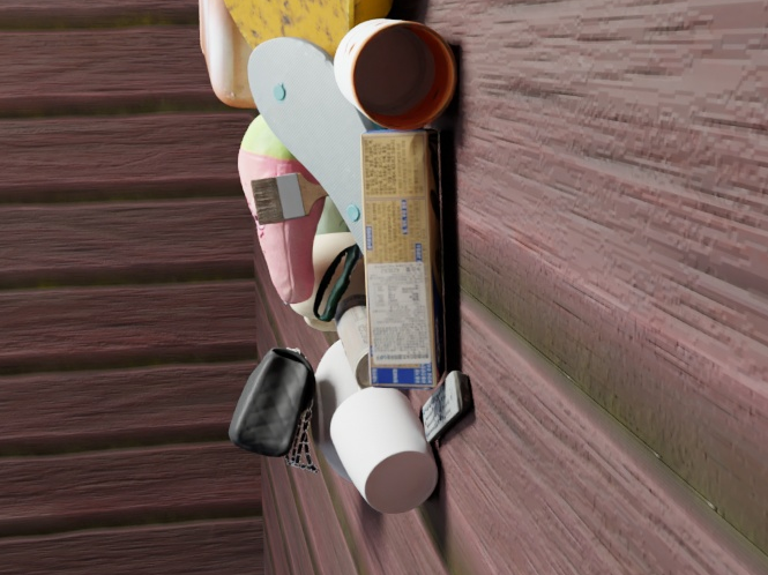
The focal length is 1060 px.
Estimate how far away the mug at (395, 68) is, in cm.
84.5
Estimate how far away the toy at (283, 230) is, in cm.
111.0
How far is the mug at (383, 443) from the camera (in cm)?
95.4
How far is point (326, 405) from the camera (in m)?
1.236
